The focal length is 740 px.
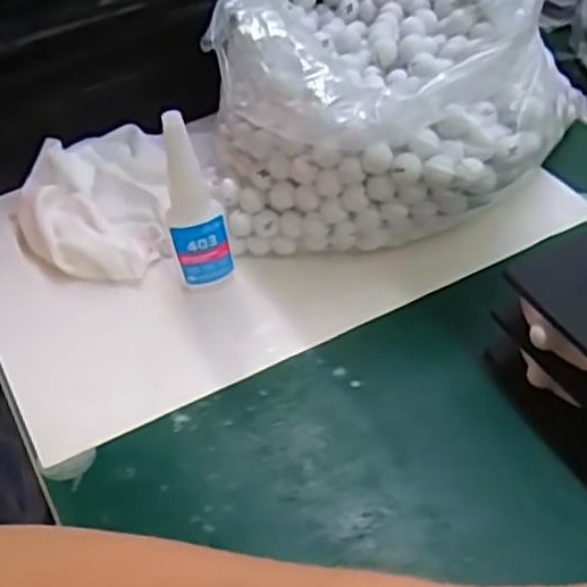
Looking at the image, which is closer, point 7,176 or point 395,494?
point 395,494

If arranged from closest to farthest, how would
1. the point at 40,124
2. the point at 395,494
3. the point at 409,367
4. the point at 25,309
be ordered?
the point at 395,494
the point at 409,367
the point at 25,309
the point at 40,124

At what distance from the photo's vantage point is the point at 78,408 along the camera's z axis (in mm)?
404

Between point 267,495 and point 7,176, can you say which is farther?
point 7,176

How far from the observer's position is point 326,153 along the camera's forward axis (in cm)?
42.6

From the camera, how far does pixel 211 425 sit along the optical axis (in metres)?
0.39

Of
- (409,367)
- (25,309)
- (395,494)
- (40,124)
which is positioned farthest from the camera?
(40,124)

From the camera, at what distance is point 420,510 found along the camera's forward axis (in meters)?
0.35

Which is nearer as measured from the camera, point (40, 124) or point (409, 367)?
point (409, 367)

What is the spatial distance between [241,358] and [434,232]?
0.16 meters

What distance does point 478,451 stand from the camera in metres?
0.37

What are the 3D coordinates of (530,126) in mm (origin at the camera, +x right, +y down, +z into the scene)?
(132, -91, 425)

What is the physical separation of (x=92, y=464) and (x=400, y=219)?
222mm

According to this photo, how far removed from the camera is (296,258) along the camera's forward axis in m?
0.49

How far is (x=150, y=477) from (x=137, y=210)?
0.20 metres

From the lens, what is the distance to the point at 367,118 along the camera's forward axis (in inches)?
15.51

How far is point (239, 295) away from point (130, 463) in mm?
136

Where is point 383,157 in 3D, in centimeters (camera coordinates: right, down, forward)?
(4.9, -7.2, 41.5)

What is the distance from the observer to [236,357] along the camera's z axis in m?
0.42

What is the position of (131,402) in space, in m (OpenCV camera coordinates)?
(-0.088, 0.060, 0.404)

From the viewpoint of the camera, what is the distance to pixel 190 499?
1.189 ft

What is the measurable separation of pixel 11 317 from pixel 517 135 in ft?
1.04

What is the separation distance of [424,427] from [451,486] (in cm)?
3.8
